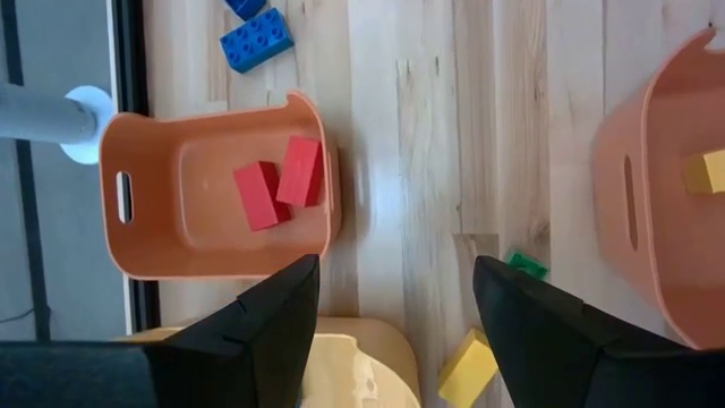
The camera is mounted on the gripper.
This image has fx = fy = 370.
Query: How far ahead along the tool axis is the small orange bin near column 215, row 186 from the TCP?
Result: 26.5 centimetres from the fingertips.
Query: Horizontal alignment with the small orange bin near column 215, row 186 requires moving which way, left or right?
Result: For the small orange bin near column 215, row 186, it's left.
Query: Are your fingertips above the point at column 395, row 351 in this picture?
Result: Yes.
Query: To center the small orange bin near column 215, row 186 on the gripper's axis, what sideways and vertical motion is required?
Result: It's 16.6 centimetres to the left and 5.3 centimetres down.
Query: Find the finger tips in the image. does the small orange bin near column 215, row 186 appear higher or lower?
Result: In the image, the small orange bin near column 215, row 186 appears higher than the finger tips.
